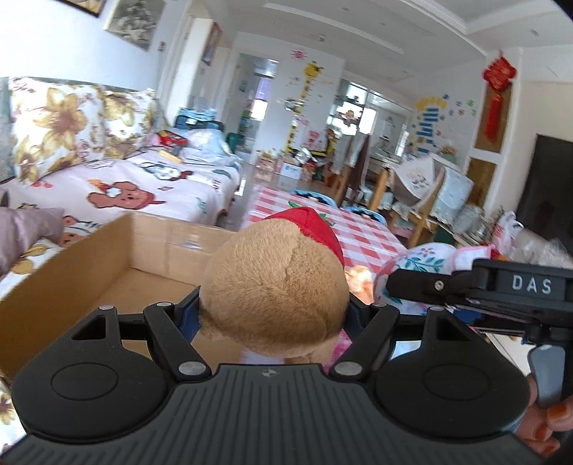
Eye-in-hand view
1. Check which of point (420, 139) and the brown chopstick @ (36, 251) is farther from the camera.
I can't tell, because I don't see any brown chopstick.
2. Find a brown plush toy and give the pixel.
(276, 283)
